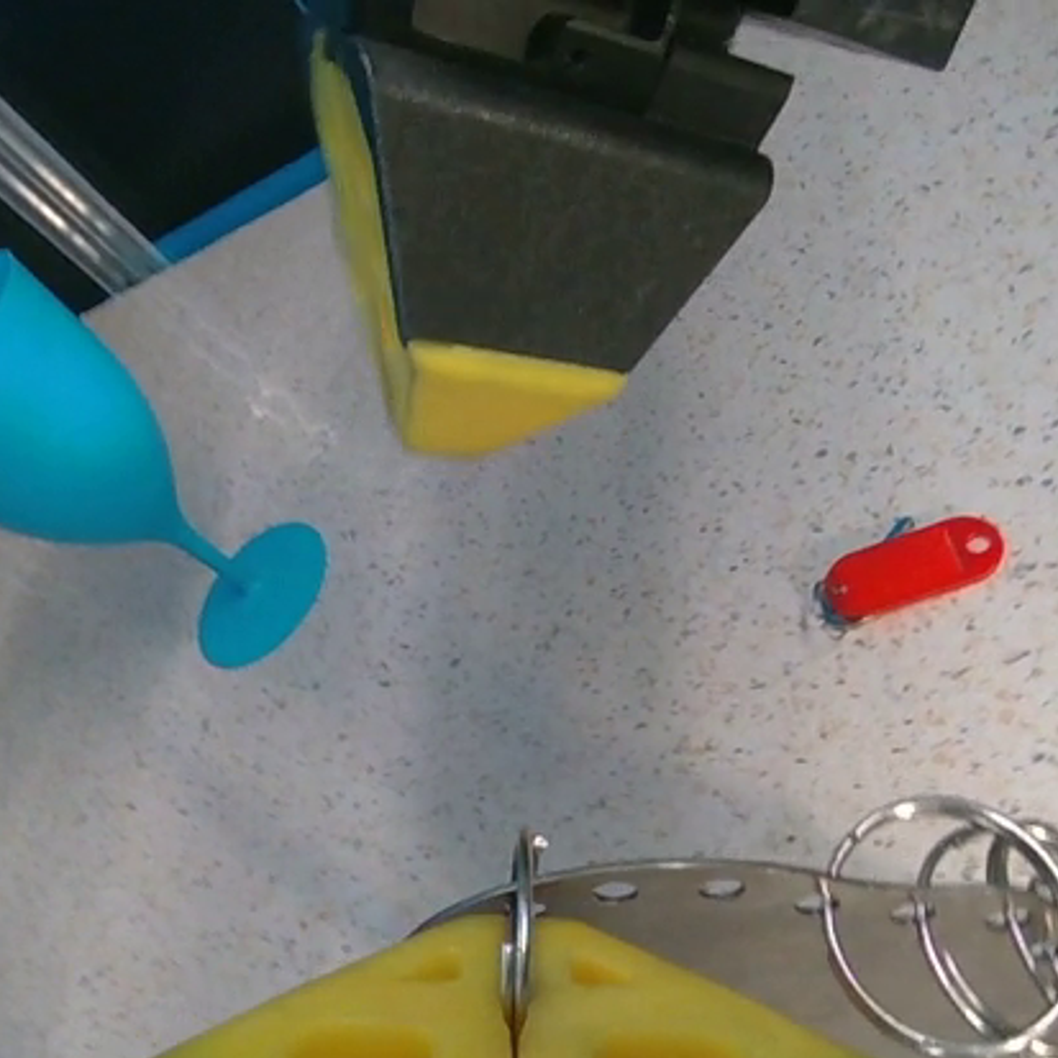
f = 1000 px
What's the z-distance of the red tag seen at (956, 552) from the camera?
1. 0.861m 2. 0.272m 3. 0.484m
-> 2
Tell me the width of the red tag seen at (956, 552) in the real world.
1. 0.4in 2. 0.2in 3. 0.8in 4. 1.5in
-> 3
